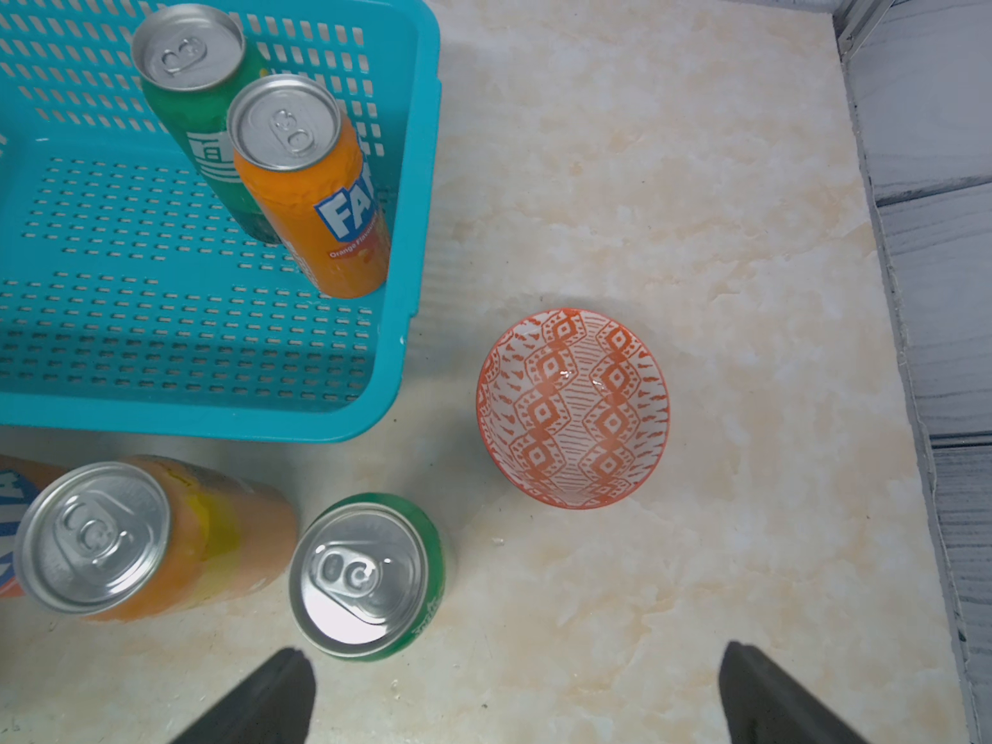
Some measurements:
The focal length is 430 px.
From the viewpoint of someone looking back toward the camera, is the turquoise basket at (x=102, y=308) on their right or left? right
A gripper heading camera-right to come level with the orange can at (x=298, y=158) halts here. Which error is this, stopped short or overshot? overshot
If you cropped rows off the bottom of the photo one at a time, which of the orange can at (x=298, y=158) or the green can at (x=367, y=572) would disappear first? the green can
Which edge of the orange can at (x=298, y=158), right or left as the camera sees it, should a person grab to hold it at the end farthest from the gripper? left
